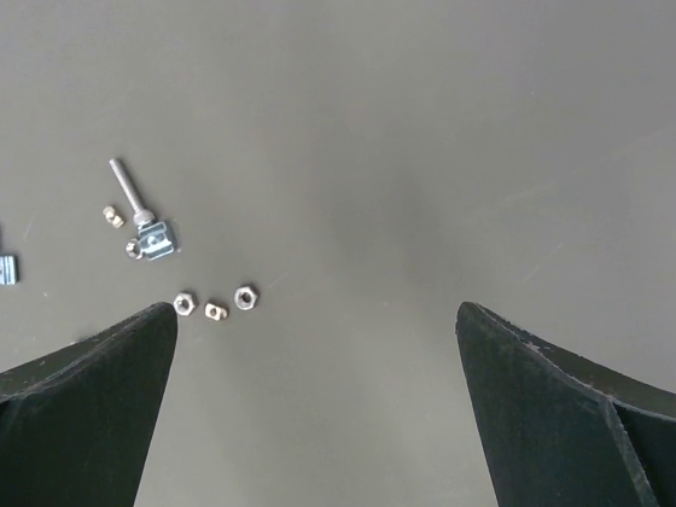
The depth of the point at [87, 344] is 10cm.
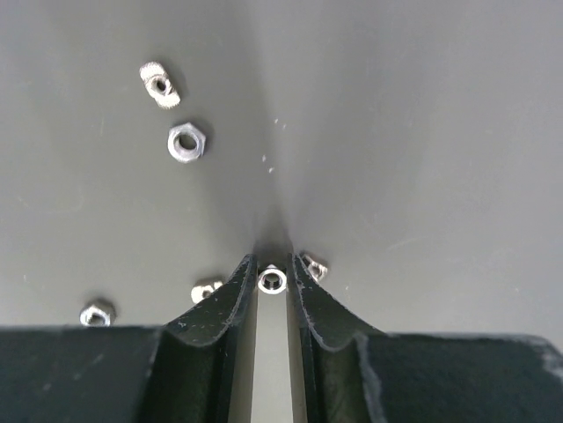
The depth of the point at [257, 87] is 12cm.
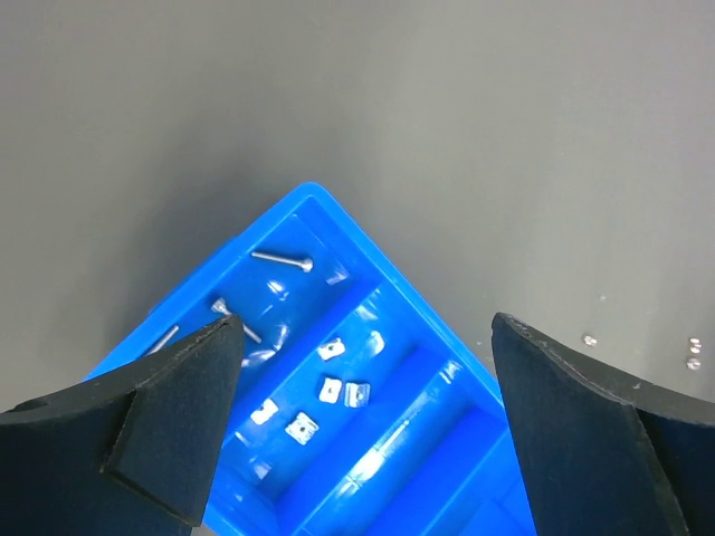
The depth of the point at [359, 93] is 38cm.
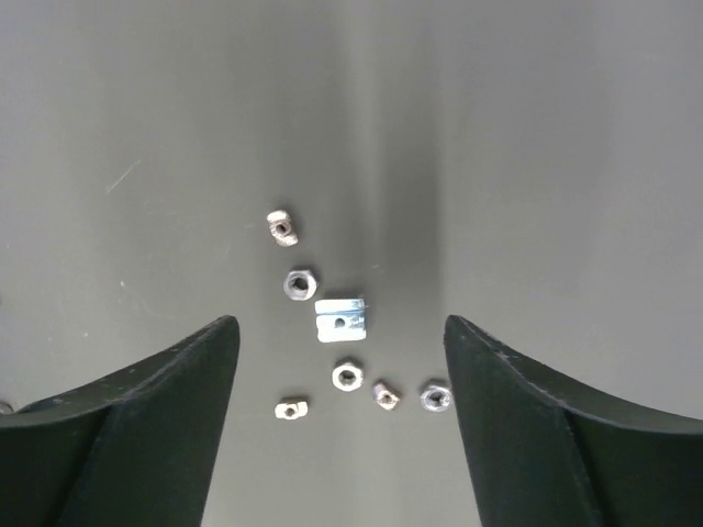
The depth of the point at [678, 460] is 5cm.
